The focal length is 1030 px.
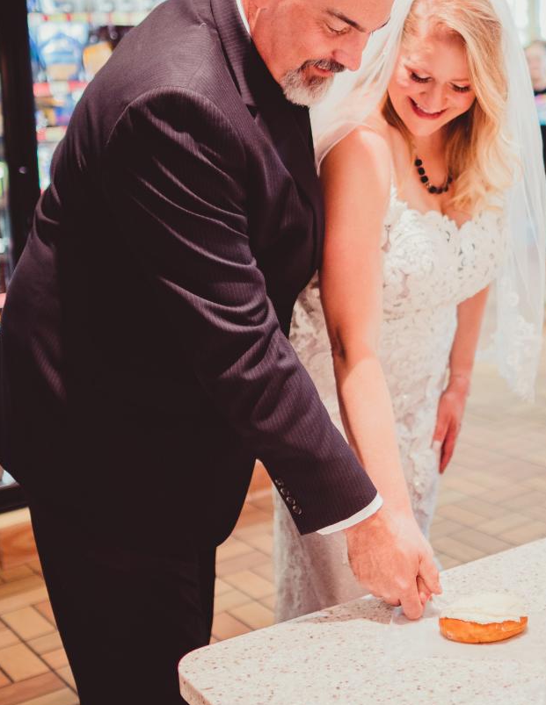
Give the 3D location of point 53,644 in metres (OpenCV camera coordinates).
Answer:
(-0.70, 0.93, 3.27)

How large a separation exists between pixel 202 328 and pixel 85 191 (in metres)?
0.32

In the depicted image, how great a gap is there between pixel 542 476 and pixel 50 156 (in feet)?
8.32

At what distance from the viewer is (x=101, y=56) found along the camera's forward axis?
405cm

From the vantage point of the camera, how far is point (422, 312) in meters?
2.22

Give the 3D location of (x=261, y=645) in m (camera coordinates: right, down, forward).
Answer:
(-0.01, 0.38, 1.32)

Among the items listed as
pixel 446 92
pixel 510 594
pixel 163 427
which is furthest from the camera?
pixel 446 92

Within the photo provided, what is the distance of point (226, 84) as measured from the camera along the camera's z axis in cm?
150

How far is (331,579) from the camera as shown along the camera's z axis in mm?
2130

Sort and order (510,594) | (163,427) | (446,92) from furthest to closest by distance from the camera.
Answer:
(446,92)
(163,427)
(510,594)

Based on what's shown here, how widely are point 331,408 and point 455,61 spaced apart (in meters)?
0.75

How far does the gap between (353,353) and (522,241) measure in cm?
94

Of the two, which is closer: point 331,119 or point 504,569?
point 504,569

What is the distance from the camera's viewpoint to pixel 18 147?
3628 millimetres

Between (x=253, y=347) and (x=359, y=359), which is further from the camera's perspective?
(x=359, y=359)

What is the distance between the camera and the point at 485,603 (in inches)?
53.1

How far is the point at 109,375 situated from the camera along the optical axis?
165 centimetres

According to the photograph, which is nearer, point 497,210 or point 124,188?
point 124,188

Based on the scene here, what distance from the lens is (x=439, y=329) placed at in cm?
230

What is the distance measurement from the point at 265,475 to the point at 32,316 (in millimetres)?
2630

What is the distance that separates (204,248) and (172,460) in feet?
1.41

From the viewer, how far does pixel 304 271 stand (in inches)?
67.7

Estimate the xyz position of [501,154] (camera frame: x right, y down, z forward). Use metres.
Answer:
(0.49, -0.43, 2.22)
